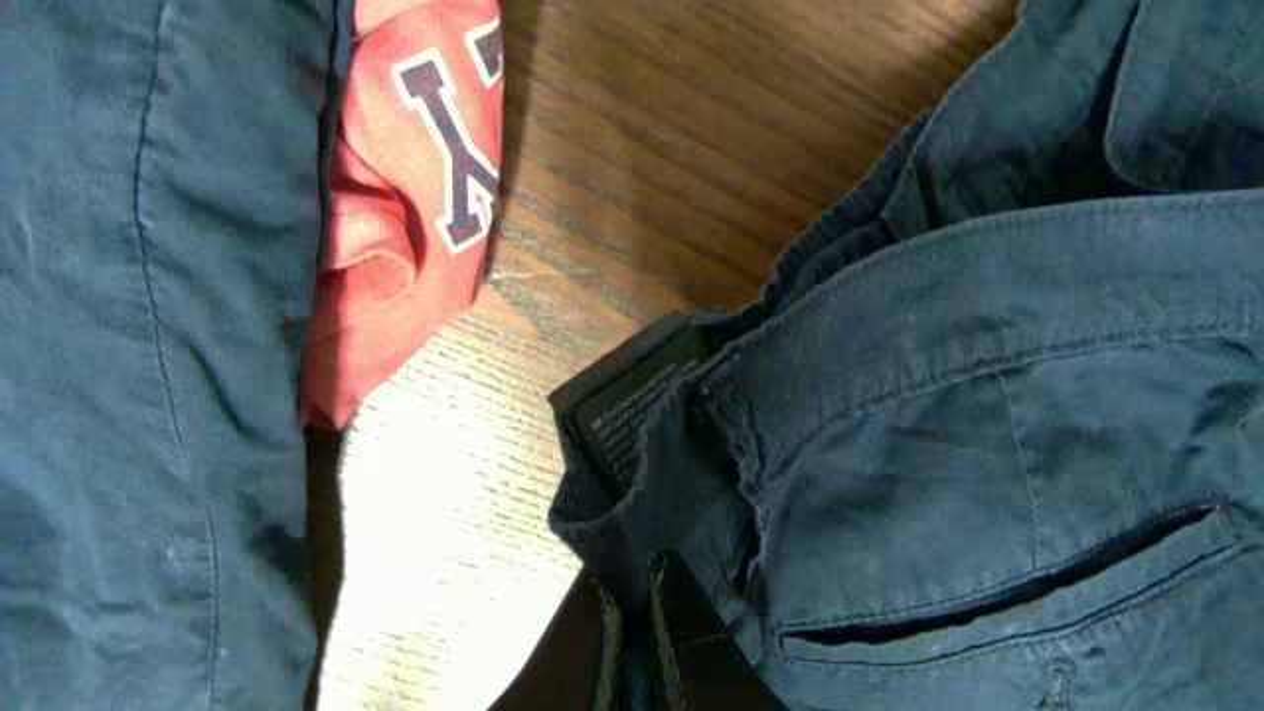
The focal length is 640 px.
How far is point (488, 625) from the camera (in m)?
0.213
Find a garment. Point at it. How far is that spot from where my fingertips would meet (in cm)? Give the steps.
Where the fingertips would meet: pixel (630, 583), depth ≈ 9.5 cm
Garment: pixel (415, 178), depth ≈ 14.9 cm
Forward = object depth - fingertip depth = 14.9 - 9.5 = 5.4 cm
Right of the fingertips ≈ -5.1 cm
Down from the fingertips ≈ -7.5 cm
Straight-line distance = √(forward² + right² + down²) = √(5.4² + (-5.1)² + (-7.5)²) = 10.6 cm
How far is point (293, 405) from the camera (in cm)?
14.4
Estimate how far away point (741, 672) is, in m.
0.062
